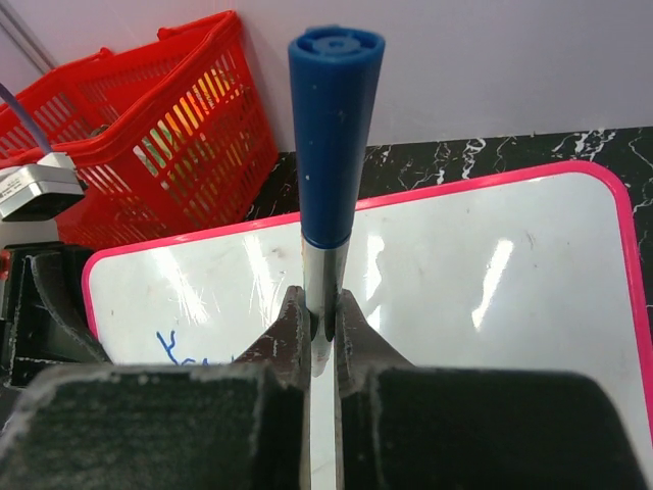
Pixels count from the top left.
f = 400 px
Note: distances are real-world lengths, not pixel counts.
Query: Please give distance of the spot at <503, 204> from the spot at <310, 212>.
Result: approx 16.6 centimeters
Query: distance from camera to the spot at <131, 229>?
Result: Around 53.9 centimeters.
Query: is the spot at <425, 287> more distant from the lens than the spot at <388, 188>
Result: no
Query: In this picture, how far from the camera is the spot at <503, 204>?
Result: It's 21.0 centimeters away.
Query: ok so the spot at <98, 147> and the spot at <634, 375>, which one is further away from the camera in this shot
Result: Farther: the spot at <98, 147>
Query: What is the Euclidean distance between the spot at <388, 188> and the spot at <98, 147>?
Result: It comes to 35.9 centimeters.
Query: From the camera, how far is the spot at <310, 212>?
Result: Around 7.4 centimeters.
Query: What's the distance between the spot at <634, 375> and the spot at <425, 287>?
Result: 10.1 centimeters
